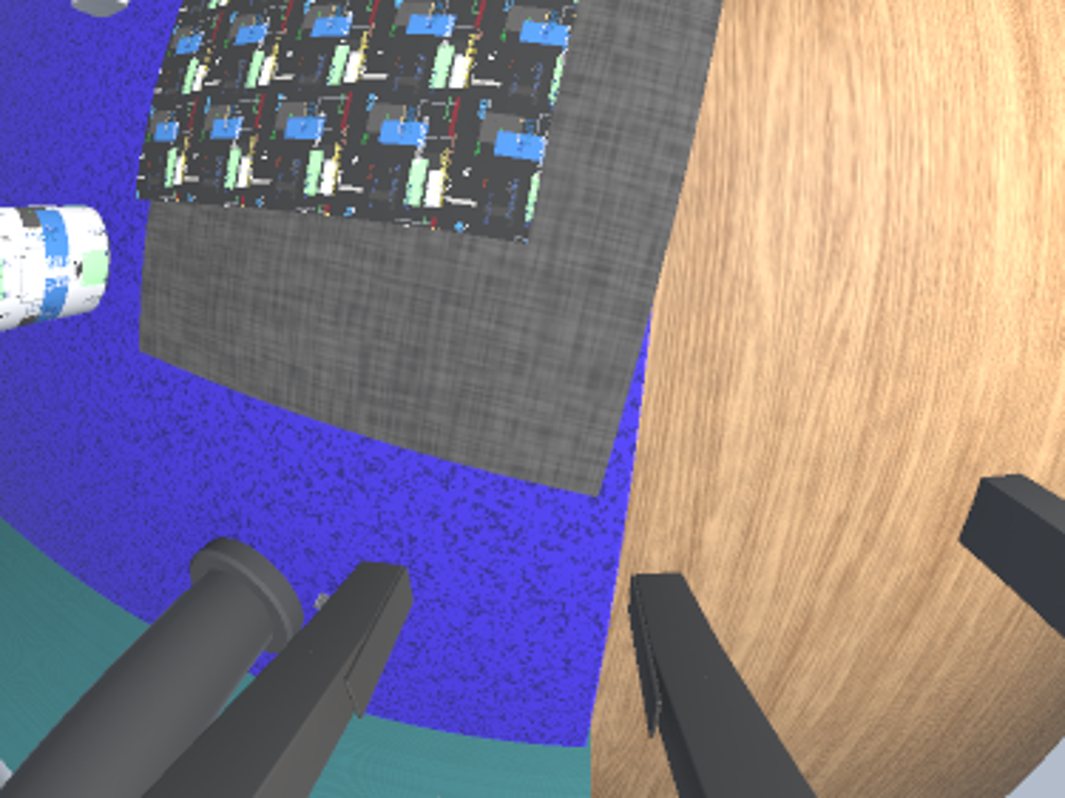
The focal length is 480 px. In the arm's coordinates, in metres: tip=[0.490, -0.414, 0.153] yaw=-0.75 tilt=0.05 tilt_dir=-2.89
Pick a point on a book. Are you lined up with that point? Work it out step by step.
Book: pixel (373, 69)
Going straight down, the gripper lands at: (554, 398)
Gap right in the picture ≈ -0.084 m
Gap up in the picture ≈ 0.154 m
Picture right, in the arm's axes = (cos(yaw), sin(yaw)) = (cos(-0.75), sin(-0.75)) = (0.732, -0.682)
Picture up, in the arm's axes = (-sin(yaw), cos(yaw)) = (0.682, 0.732)
Move = gap right · picture right + gap up · picture up = -0.084 · (0.732, -0.682) + 0.154 · (0.682, 0.732) = (0.044, 0.170) m
Goal = tip + move = (0.490, -0.414) + (0.044, 0.170) = (0.534, -0.244) m
Distance to move = √(0.044² + 0.170²) = 0.176 m
Lined up (within 0.02 m)? 0.176 ≥ 0.02, so no
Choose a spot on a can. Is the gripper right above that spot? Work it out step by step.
Can: pixel (61, 268)
Going straight down, the gripper lands at: (554, 398)
Gap right in the picture ≈ -0.297 m
Gap up in the picture ≈ 0.078 m
Picture right, in the arm's axes = (cos(yaw), sin(yaw)) = (cos(-0.75), sin(-0.75)) = (0.732, -0.682)
Picture up, in the arm's axes = (-sin(yaw), cos(yaw)) = (0.682, 0.732)
Move = gap right · picture right + gap up · picture up = -0.297 · (0.732, -0.682) + 0.078 · (0.682, 0.732) = (-0.164, 0.260) m
Goal = tip + move = (0.490, -0.414) + (-0.164, 0.260) = (0.326, -0.154) m
Distance to move = √((-0.164)² + 0.260²) = 0.307 m
Lined up (within 0.02 m)? 0.307 ≥ 0.02, so no
